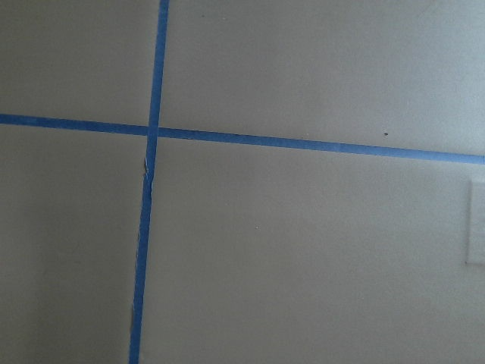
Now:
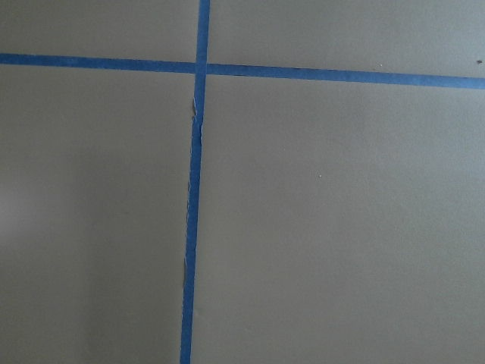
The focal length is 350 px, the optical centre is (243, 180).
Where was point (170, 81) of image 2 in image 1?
[124, 142]
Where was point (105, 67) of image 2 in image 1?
[63, 127]
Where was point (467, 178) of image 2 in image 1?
[379, 230]
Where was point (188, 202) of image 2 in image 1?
[137, 252]
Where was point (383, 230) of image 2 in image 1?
[310, 275]
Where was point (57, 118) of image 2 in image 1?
[14, 173]
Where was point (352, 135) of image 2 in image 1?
[284, 192]
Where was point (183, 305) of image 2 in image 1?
[129, 349]
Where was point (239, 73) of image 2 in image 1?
[187, 137]
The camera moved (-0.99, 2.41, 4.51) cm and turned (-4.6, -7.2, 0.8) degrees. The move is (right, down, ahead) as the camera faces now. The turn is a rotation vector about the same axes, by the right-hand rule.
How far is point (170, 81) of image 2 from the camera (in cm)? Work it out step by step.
Same point in image 1: (124, 142)
Lens distortion: small
Without the rotation = (124, 142) rotated by (4.6, 7.2, -0.8) degrees = (170, 116)
Parallax in y = 116 - 81 = 35 px
Pixels from centre = 116 - 180 = -64 px
Depth = (focal length * move down - pixels from centre * move ahead) / parallax = (350 * 2.41 - (-64) * 4.51) / 35 = (843.5 - (-288.64)) / 35 = 1132.14 / 35 = 32.3 cm
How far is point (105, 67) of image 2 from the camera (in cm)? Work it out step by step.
Same point in image 1: (63, 127)
Lens distortion: small
Without the rotation = (63, 127) rotated by (4.6, 7.2, -0.8) degrees = (112, 104)
Parallax in y = 104 - 67 = 37 px
Pixels from centre = 104 - 180 = -76 px
Depth = (focal length * move down - pixels from centre * move ahead) / parallax = (350 * 2.41 - (-76) * 4.51) / 37 = (843.5 - (-342.76)) / 37 = 1186.26 / 37 = 32.1 cm
